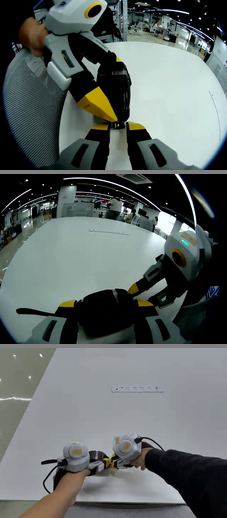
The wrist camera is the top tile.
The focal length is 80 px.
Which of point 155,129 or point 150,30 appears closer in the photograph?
point 155,129

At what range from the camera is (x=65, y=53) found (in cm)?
6.1

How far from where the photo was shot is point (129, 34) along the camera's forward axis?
3.39 meters

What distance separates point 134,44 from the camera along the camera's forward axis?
0.38 metres

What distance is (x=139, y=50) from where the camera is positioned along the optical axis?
32.2 cm

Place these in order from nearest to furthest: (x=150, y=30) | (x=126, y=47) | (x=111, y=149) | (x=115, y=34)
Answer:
1. (x=111, y=149)
2. (x=126, y=47)
3. (x=115, y=34)
4. (x=150, y=30)

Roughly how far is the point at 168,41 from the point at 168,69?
4863 mm

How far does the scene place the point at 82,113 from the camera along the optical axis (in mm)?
143

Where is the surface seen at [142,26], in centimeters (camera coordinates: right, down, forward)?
(167.9, -393.9, 348.0)

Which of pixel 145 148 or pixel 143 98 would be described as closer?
pixel 145 148

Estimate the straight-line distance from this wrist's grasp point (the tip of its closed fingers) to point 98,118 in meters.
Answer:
0.04

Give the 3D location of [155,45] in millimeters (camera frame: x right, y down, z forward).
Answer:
(256, -278, 389)

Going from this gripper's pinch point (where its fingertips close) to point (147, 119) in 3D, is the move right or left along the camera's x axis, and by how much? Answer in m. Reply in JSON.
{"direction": "right", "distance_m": 0.058}

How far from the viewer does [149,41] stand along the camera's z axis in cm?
269.8

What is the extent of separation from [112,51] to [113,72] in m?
0.27

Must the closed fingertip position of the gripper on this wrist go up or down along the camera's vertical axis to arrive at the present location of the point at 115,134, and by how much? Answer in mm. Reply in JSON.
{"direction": "down", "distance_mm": 23}

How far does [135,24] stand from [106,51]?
520.1cm

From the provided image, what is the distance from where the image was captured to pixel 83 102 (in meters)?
0.07

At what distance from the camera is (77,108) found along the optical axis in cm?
15.1

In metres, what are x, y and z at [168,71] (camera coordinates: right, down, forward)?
(0.189, -0.058, 0.219)

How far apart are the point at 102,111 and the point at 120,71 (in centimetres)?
5.2

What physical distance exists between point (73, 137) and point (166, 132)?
0.611 ft

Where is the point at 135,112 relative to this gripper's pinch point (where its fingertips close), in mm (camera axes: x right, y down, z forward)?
(34, -11, 16)

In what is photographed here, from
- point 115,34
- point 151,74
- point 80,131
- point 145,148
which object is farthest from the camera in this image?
point 115,34

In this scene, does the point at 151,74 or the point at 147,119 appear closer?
the point at 147,119

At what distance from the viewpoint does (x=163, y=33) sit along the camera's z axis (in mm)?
2990

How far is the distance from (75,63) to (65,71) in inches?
0.61
